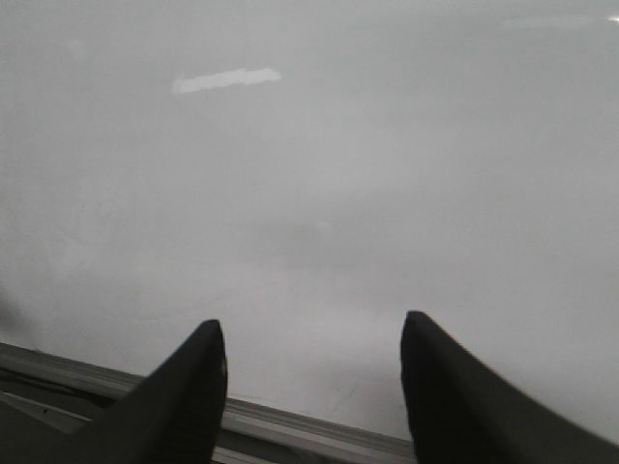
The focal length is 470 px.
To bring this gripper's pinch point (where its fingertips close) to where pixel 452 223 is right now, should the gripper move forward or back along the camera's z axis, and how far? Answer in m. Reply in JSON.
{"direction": "forward", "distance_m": 0.071}

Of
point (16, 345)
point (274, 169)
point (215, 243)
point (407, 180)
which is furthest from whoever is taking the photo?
point (16, 345)

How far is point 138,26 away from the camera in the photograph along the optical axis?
22.2 centimetres

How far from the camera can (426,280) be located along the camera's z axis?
20.1cm

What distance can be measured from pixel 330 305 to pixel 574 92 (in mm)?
133

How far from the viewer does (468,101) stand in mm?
171

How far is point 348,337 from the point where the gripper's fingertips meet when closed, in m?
0.115

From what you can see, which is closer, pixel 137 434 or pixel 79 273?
pixel 137 434

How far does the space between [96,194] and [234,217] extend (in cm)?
9.3

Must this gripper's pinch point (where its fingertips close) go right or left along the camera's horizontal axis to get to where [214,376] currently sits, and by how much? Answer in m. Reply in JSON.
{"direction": "left", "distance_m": 0.022}

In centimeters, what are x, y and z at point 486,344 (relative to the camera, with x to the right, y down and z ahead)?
(7.3, 5.2, 20.1)

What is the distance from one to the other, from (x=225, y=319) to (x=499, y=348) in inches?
5.45

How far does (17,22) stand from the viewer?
25.7 centimetres

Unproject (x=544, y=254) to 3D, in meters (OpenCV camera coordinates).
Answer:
(0.086, 0.012, 0.178)

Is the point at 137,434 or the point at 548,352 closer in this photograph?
the point at 137,434

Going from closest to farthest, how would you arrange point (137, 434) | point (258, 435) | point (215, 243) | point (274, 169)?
1. point (137, 434)
2. point (274, 169)
3. point (215, 243)
4. point (258, 435)

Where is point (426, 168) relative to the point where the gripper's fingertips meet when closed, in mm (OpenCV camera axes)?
(43, -53, 68)

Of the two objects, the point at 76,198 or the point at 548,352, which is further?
the point at 76,198

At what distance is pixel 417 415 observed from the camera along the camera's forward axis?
0.103m

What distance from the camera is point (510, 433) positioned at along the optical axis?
0.067 m

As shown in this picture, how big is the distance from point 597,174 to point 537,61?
4.4 cm

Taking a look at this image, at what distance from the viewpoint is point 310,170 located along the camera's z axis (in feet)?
0.678

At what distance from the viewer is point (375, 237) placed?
20.4 centimetres

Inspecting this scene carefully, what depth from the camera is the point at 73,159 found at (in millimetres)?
269

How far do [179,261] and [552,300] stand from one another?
18.1cm

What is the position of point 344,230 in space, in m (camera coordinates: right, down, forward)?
(0.014, 0.004, 0.209)

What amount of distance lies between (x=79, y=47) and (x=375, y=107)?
0.159 m
